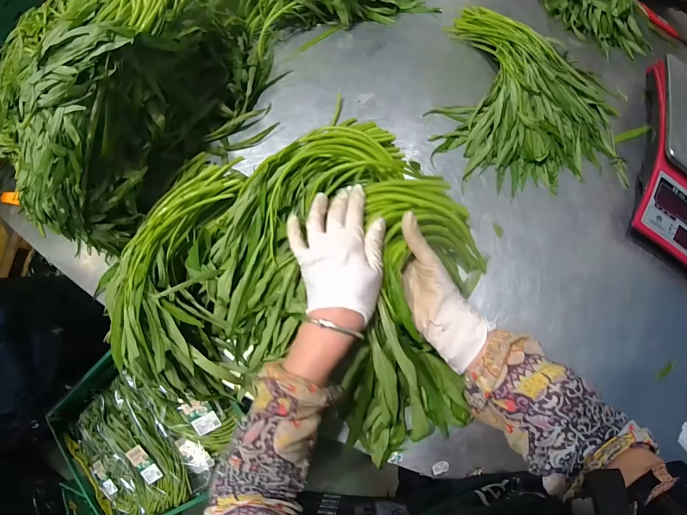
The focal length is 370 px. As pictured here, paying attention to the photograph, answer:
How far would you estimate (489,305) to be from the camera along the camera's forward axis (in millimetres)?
423

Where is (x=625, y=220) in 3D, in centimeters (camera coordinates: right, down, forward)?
(40.0, -5.1, 40.5)

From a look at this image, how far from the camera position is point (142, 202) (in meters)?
0.488

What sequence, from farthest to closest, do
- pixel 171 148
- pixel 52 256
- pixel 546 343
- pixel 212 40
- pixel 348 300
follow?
1. pixel 52 256
2. pixel 171 148
3. pixel 212 40
4. pixel 546 343
5. pixel 348 300

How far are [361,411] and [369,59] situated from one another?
0.510 m

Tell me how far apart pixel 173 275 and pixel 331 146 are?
0.255 m

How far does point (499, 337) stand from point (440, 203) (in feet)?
0.518

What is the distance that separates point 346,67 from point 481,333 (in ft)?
1.446

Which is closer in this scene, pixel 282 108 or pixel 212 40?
pixel 212 40

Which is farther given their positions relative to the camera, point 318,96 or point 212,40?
point 318,96

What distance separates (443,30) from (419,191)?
0.343m

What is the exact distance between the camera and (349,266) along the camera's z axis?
0.340 metres

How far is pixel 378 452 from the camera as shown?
1.311 ft

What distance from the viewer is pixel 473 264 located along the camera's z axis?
1.376 ft

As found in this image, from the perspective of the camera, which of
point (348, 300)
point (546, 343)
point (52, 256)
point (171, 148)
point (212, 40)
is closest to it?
point (348, 300)

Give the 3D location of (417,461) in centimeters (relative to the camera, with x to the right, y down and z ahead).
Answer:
(9.3, 25.0, 39.5)

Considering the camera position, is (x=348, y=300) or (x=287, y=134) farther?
(x=287, y=134)

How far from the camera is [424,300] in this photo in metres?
0.361

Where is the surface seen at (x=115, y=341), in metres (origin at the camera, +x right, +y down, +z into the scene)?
(-0.304, 0.114, 0.414)

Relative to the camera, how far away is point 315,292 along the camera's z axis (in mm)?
352

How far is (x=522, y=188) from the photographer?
1.459ft

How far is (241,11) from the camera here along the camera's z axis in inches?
21.00

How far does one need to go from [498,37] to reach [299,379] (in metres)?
0.525
